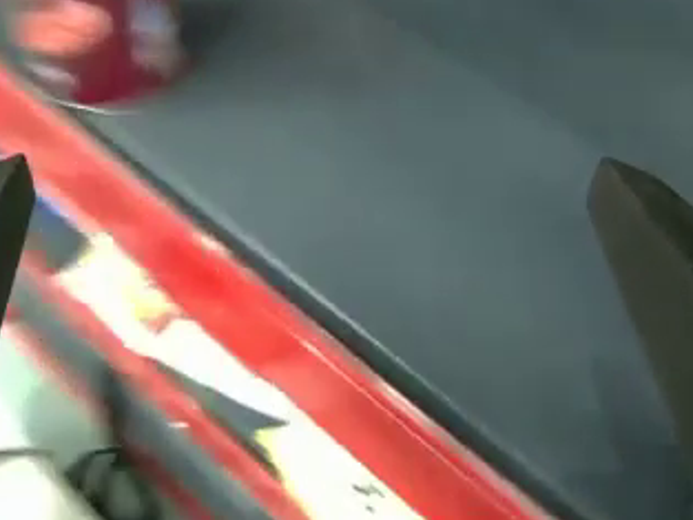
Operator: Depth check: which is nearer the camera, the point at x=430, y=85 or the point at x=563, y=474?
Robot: point at x=563, y=474
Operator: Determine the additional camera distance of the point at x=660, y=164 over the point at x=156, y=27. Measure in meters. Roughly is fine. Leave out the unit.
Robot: 0.04
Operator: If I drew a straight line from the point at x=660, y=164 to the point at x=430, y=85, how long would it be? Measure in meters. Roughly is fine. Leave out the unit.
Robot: 0.10
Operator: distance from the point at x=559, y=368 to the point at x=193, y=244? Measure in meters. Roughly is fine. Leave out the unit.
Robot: 0.14
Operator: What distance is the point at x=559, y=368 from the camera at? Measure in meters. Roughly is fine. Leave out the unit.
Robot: 0.26
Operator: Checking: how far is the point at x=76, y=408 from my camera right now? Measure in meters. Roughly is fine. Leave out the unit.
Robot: 1.12
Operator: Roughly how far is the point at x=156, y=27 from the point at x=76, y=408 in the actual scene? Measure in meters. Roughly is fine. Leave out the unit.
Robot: 0.98
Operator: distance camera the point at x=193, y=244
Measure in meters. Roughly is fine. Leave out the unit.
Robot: 0.27
